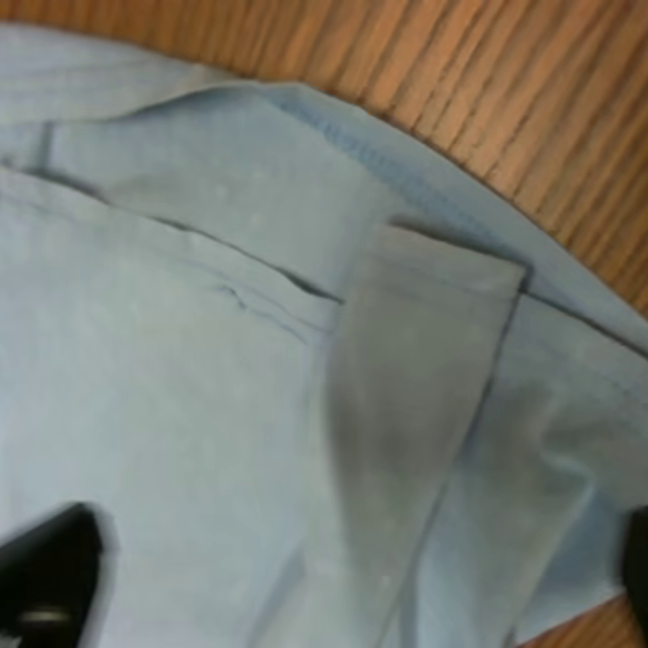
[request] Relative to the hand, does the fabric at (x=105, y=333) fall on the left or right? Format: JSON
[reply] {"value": "left"}
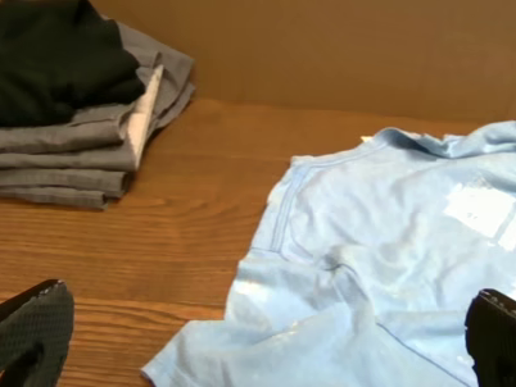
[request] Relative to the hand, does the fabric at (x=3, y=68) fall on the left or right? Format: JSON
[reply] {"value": "left"}
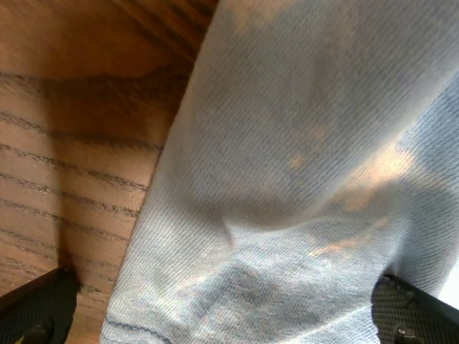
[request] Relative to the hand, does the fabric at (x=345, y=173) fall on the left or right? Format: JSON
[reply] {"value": "right"}
